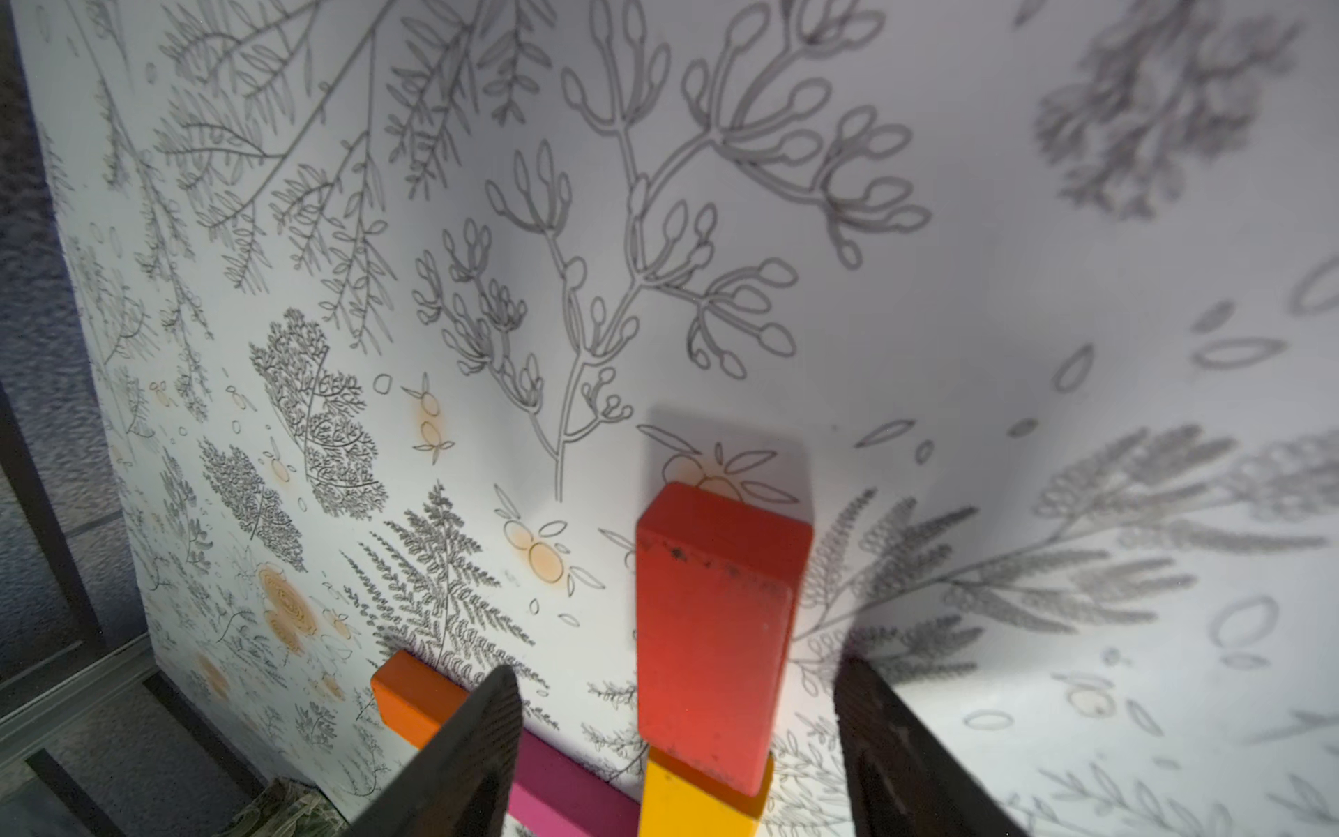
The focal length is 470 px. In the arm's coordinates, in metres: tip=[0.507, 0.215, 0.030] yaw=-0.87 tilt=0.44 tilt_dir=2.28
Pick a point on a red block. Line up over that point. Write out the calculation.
Red block: at (717, 630)
Spot straight below the gripper: (678, 688)
Offset right in the picture ≈ 0.007 m
Offset up in the picture ≈ 0.019 m
Picture right, in the arm's axes = (cos(yaw), sin(yaw)) = (cos(-0.87), sin(-0.87)) = (0.645, -0.764)
Picture up, in the arm's axes = (-sin(yaw), cos(yaw)) = (0.764, 0.645)
Move = offset right * picture right + offset up * picture up = 0.007 * (0.645, -0.764) + 0.019 * (0.764, 0.645) = (0.019, 0.007) m
Goal = tip + move = (0.507, 0.215) + (0.019, 0.007) = (0.526, 0.222) m
Length of the move = sqrt(0.019^2 + 0.007^2) = 0.02025 m
Already lined up (within 0.02 m)? 0.02025 >= 0.02, so no
